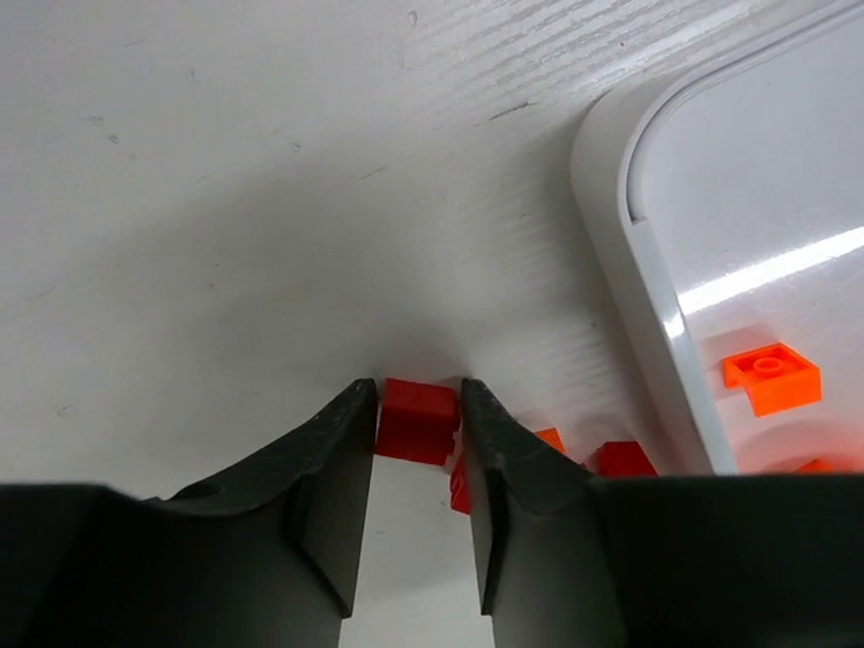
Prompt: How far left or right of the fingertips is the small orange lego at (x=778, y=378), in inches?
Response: 3.5 in to the right.

